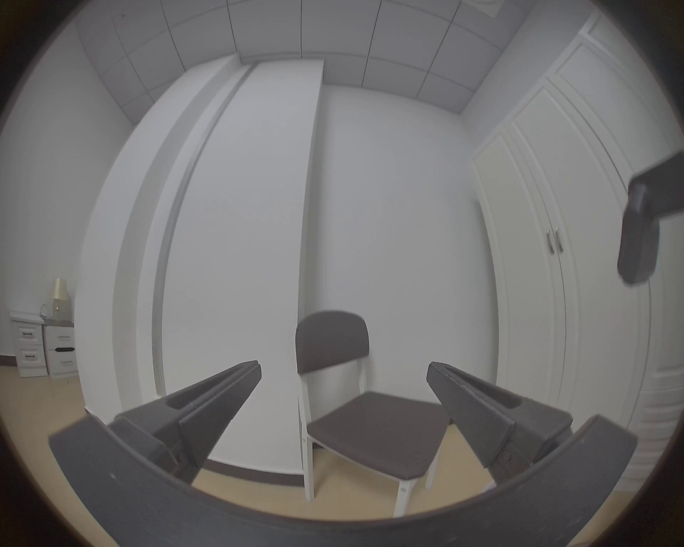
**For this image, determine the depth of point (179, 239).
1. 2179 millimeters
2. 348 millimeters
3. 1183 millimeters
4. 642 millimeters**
4.

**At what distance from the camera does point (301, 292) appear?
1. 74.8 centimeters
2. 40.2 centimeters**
1.

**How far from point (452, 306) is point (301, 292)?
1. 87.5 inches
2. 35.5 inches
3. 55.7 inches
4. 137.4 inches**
2.

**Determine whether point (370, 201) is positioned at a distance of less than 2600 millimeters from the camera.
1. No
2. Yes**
2.

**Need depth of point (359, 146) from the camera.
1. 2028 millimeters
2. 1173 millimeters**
2.

